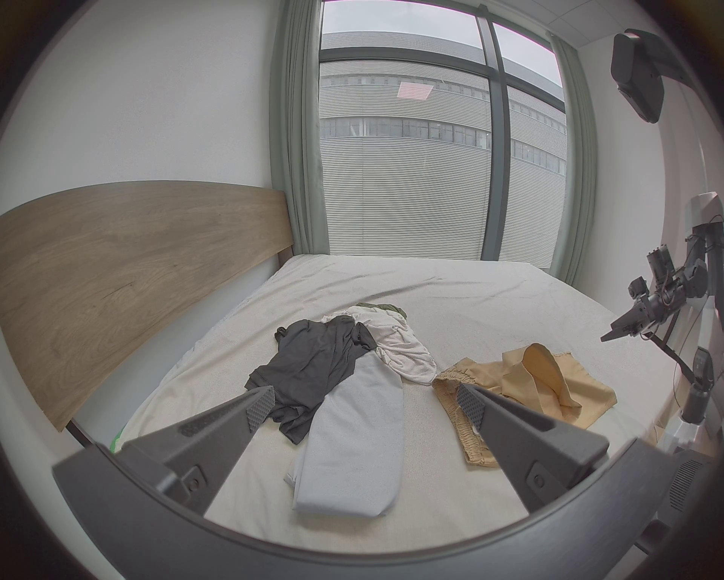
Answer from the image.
Of the spot at pixel (214, 332) and the spot at pixel (215, 255), the one in front from the camera's view is the spot at pixel (214, 332).
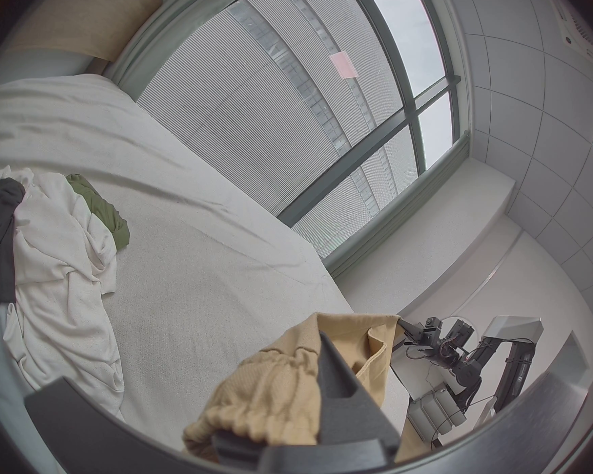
Of the spot at pixel (274, 296) and the spot at pixel (381, 188), the one in front from the camera's view is the spot at pixel (274, 296).
